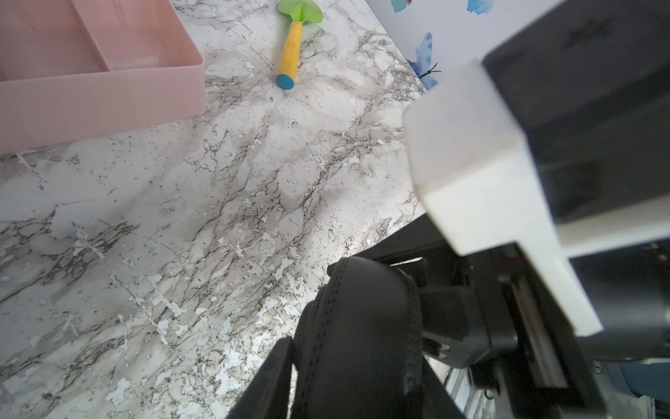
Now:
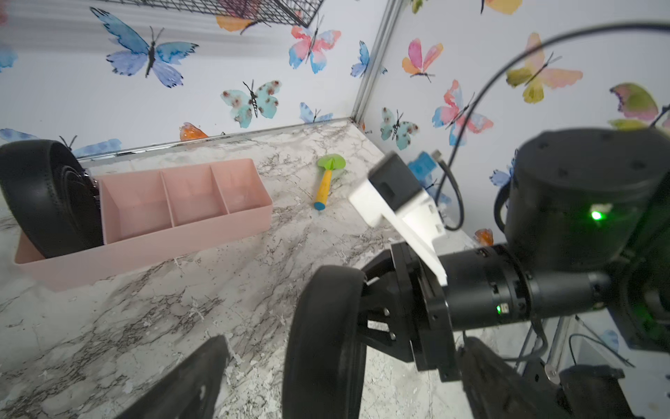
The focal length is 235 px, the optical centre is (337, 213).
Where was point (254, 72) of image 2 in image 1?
out of view
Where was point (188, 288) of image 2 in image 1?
[62, 208]
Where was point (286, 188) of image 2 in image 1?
[228, 44]
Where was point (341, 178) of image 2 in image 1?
[315, 42]
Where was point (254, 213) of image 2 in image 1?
[170, 79]
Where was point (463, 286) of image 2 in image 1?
moved
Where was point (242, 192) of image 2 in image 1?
[144, 38]
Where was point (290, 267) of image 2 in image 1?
[245, 175]
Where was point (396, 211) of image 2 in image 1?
moved
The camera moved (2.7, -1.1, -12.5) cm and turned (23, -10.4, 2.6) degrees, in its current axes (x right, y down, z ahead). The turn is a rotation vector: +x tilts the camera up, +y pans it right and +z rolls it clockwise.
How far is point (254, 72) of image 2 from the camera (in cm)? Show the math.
Match in image 1: out of view, so can't triangulate
Depth by eye ≈ 54.9 cm
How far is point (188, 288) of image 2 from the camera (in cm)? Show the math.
Match in image 1: (62, 208)
Lens distortion: small
Without the rotation = (62, 208) rotated by (-23, 10.4, -2.6) degrees = (132, 310)
Parallax in x = 132 - 188 = -56 px
Pixels from centre = 132 - 337 = -205 px
Depth = (focal length × move right - pixels from centre × move ahead) / parallax = (235 × 2.7 - (-205) × (-12.5)) / (-56) = (634.5 - 2562.5) / (-56) = -1928 / (-56) = 34.4 cm
